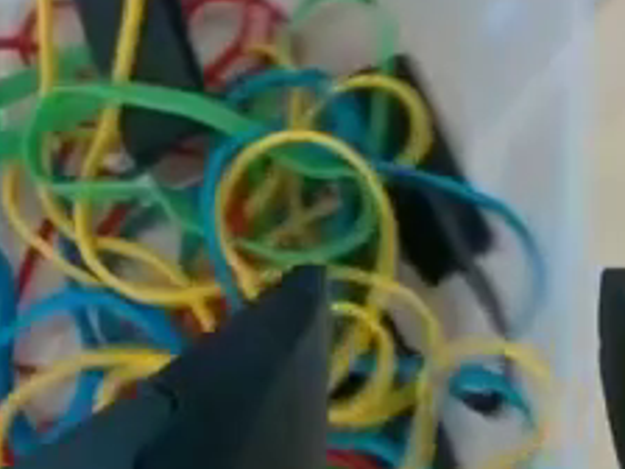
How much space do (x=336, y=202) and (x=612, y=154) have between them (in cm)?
8.9

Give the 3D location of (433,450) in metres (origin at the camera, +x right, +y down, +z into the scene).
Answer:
(0.024, 0.042, 0.180)

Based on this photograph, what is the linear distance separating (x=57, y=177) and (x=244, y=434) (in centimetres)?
13.5

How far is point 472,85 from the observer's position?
0.23 metres

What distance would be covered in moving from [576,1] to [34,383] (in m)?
0.16

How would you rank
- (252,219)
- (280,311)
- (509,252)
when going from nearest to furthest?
(280,311) < (252,219) < (509,252)

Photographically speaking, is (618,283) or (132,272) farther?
(132,272)

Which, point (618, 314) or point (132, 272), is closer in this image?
point (618, 314)

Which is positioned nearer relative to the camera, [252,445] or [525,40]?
[252,445]

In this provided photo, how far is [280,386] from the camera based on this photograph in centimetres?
7.6

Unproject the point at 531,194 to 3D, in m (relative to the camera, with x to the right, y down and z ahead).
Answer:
(0.056, -0.011, 0.229)

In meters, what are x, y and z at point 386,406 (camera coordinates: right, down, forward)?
(0.015, 0.033, 0.177)

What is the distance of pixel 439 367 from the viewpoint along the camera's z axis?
0.588 ft

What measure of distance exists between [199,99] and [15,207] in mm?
50

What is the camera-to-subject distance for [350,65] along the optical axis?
22.6 centimetres

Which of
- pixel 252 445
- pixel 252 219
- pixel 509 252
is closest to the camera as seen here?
pixel 252 445

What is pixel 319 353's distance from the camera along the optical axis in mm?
88

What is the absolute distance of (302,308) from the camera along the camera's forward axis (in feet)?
0.31

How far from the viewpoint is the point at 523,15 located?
233 millimetres

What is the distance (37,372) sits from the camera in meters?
0.20

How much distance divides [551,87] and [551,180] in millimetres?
24

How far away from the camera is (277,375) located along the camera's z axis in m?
0.08
